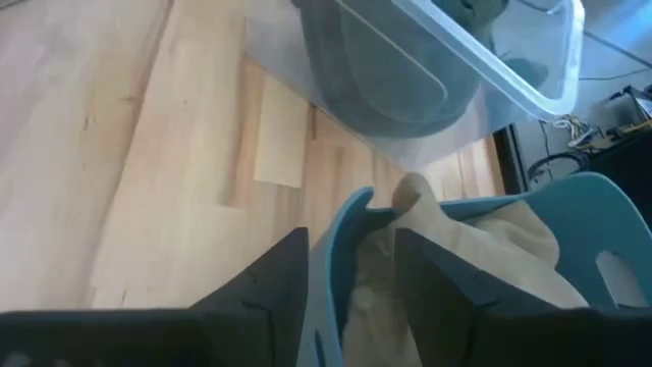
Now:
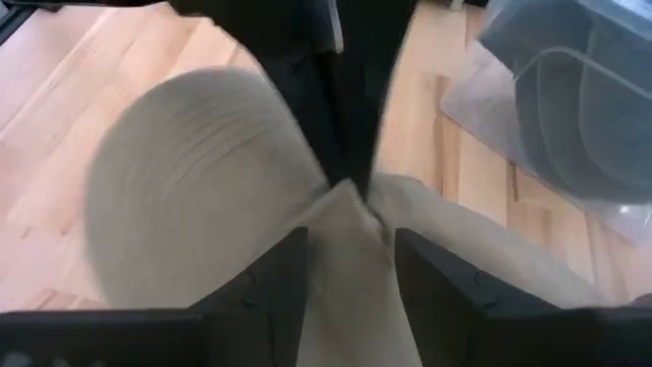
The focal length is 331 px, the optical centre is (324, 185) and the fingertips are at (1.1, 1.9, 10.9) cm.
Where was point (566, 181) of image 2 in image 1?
[353, 123]
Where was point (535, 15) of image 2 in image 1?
out of view
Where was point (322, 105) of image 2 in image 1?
out of view
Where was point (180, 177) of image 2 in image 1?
out of view
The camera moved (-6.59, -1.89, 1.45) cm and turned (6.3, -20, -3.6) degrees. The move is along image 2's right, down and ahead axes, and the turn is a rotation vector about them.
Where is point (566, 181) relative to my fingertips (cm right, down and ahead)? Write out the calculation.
In image 1: (353, 123)
Lens distortion: small
Without the rotation = (353, 123) rotated by (-6.3, 20, 3.6) degrees = (480, 162)
Shift in x = 480 - 566 = -86 px
Pixels from centre = 480 - 324 = 156 px
Depth = (focal length * move right - pixels from centre * move ahead) / shift = (331 * (-6.59) - 156 * 1.45) / (-86) = (-2181.29 - 226.2) / (-86) = -2407.49 / (-86) = 28.0 cm
Right of the camera: about 20.7 cm
Down from the camera: about -0.3 cm
From the fingertips = (right, down, depth) - fingertips = (20.7, -0.3, 28.0) - (1.1, 1.9, 10.9) = (19.6, -2.2, 17.1) cm
Between the fingers? no
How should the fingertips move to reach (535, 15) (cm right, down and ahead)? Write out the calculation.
In image 1: out of view, so can't triangulate
Depth by eye: about 20.3 cm
Right of the camera: about 13.1 cm
Down from the camera: about -10.5 cm
From the fingertips = (right, down, depth) - fingertips = (13.1, -10.5, 20.3) - (1.1, 1.9, 10.9) = (12.0, -12.4, 9.4) cm
Between the fingers? no
